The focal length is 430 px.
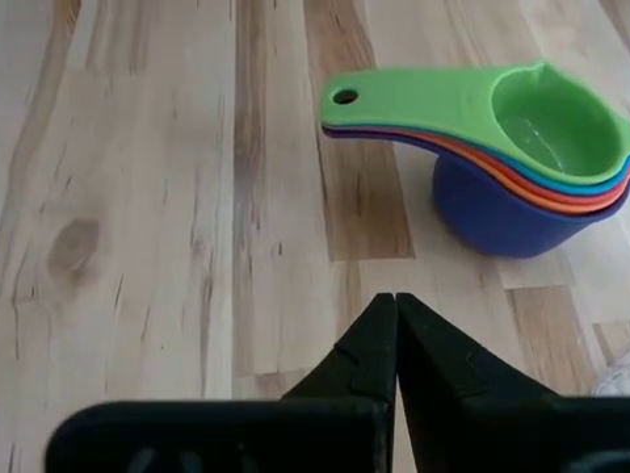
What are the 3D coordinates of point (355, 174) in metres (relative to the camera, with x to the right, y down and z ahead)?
(0.022, -0.034, 0.231)

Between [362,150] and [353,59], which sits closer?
[362,150]

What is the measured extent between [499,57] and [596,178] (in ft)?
0.567

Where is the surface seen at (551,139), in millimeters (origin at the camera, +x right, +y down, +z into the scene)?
(116, -47, 197)

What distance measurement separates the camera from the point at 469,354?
0.227 feet

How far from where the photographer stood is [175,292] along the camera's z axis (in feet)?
0.622

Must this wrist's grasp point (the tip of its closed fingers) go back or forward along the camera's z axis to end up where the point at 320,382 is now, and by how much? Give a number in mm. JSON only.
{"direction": "back", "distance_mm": 45}

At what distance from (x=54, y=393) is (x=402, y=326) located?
14.5 centimetres

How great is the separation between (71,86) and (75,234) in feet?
0.295

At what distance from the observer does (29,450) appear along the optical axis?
15.7 cm

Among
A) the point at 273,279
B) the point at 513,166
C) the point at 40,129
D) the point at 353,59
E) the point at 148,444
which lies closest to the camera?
the point at 148,444

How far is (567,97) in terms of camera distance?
19.1 cm

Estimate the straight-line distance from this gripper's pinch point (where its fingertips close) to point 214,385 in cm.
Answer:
9.9

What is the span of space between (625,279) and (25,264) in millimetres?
293

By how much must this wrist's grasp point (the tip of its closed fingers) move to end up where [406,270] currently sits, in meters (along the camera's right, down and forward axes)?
(0.023, -0.002, 0.100)

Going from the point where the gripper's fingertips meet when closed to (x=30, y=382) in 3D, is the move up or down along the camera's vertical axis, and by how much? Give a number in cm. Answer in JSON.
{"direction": "down", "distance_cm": 3.5}

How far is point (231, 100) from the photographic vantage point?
0.244 meters

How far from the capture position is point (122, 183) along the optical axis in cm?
21.2

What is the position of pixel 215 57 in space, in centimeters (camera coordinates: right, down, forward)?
(-5.8, -10.6, 25.9)

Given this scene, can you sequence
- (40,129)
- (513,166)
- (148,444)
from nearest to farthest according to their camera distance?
(148,444), (513,166), (40,129)

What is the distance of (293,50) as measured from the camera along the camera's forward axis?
0.888 feet

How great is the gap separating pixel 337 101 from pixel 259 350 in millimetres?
112

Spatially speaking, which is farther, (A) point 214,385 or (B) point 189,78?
(B) point 189,78

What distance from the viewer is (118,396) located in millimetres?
168

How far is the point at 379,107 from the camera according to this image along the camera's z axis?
0.178 meters

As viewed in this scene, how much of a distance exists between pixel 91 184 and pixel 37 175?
0.92 inches

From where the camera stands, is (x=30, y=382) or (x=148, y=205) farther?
(x=148, y=205)
